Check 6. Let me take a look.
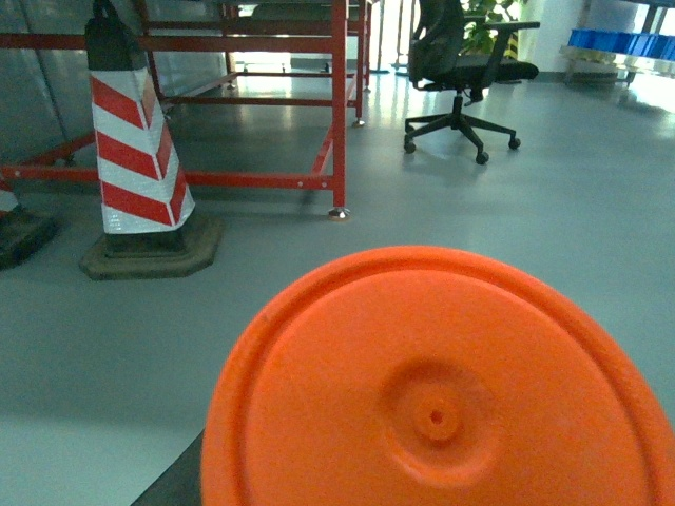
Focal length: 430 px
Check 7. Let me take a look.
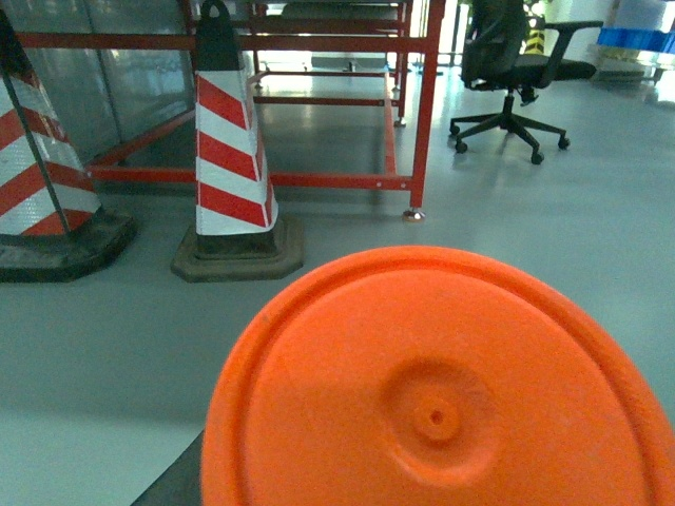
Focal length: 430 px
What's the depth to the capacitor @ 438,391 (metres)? 0.076m.
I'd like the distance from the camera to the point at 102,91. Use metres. 1.811m.
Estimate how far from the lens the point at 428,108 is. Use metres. 1.288m.
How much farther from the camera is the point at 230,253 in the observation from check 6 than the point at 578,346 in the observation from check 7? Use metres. 1.218m.
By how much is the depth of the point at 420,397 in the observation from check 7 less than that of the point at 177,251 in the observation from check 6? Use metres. 1.149m.
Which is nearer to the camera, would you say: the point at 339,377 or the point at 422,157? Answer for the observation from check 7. The point at 339,377.
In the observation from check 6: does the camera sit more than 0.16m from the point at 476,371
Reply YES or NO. NO.
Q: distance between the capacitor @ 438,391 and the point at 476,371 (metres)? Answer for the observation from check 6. 0.008m.
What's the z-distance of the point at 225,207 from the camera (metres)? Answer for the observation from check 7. 1.146m.
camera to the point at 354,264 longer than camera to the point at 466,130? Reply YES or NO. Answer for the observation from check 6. NO.
